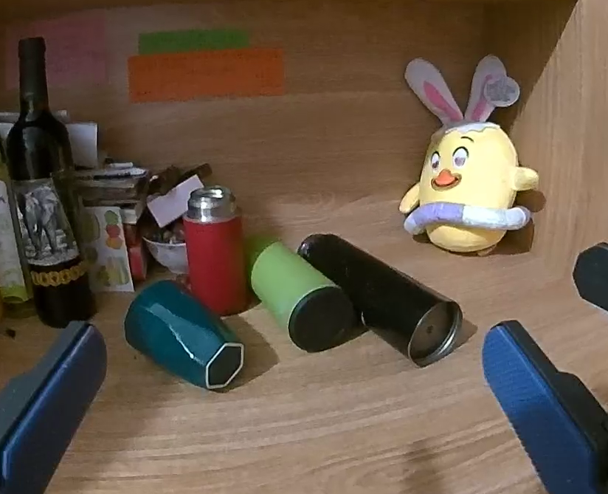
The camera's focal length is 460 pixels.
### Work out how far the green cup near column 299, row 295 is from the camera's viewpoint. [mm] Just the number.
396

### What's the z-distance of point column 560, row 183 from the camera (mm)? Just the number.
521

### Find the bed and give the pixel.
Not in frame.

### Point column 373, row 171 or point column 305, row 36: which one is farther away from the camera?
point column 373, row 171

### Is the black cylinder near column 381, row 299 less than 900 millimeters from the camera? Answer yes or no.
Yes.

